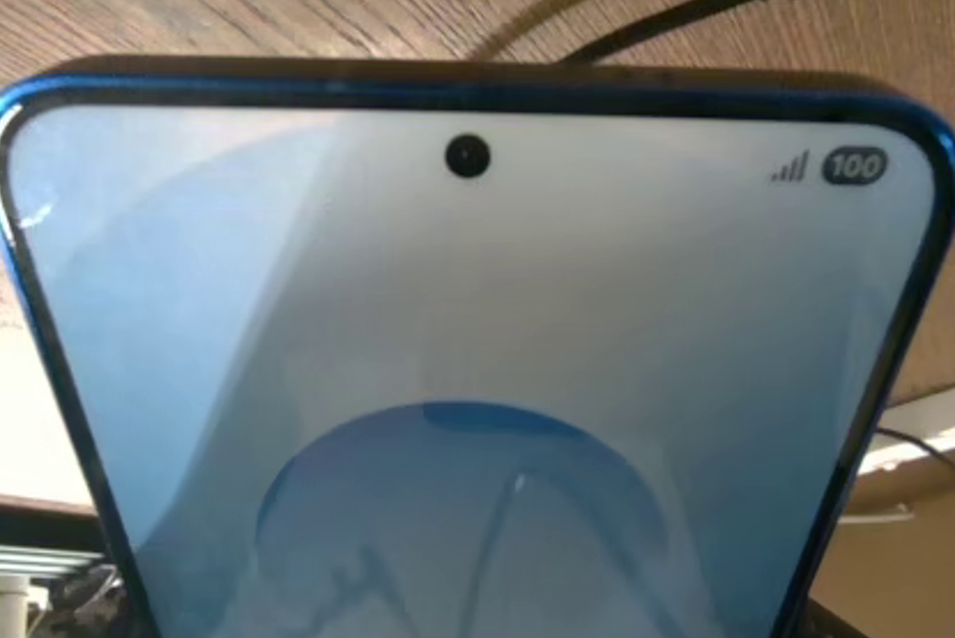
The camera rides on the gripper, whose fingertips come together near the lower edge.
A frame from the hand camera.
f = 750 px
end effector tip to the phone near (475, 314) distance (centimeters): 4.8
